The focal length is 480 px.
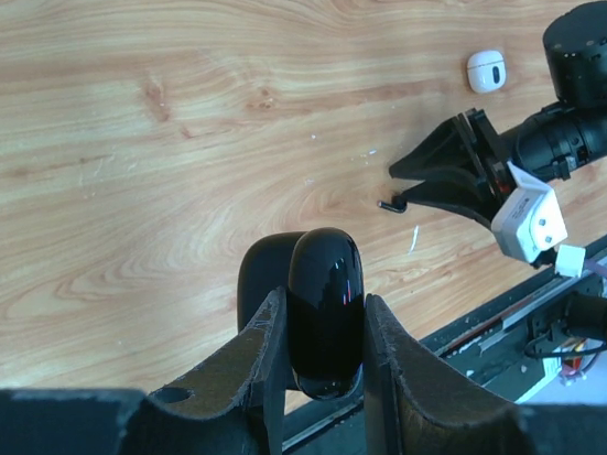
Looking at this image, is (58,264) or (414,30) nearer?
(58,264)

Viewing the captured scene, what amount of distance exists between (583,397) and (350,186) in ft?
1.853

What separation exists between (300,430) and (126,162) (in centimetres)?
28.2

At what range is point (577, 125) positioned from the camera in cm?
37.3

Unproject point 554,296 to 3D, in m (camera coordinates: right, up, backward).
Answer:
(0.357, -0.099, -0.652)

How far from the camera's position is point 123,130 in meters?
0.350

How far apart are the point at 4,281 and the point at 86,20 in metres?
0.182

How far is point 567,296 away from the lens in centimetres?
66.8

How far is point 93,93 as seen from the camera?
339 mm

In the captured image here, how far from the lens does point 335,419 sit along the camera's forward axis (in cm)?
46.1

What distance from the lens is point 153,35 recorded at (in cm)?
35.9

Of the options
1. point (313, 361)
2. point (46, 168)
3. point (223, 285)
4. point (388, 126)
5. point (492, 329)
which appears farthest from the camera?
point (492, 329)

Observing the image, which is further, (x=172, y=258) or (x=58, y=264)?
(x=172, y=258)

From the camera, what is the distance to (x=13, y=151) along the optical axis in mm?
315

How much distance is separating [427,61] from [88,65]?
0.335 metres

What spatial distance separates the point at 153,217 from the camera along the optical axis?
36.2 cm

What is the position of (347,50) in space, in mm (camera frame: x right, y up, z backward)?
(42, 166, -452)

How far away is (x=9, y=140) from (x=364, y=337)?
0.935ft

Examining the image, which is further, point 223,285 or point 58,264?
point 223,285

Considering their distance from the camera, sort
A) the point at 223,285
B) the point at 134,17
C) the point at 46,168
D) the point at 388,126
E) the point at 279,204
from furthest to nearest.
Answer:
the point at 388,126 → the point at 279,204 → the point at 223,285 → the point at 134,17 → the point at 46,168

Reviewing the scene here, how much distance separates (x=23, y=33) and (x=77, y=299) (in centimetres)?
17.6

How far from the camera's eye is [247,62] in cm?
39.9

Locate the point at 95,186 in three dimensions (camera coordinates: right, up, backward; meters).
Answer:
(-0.144, 0.028, -0.341)
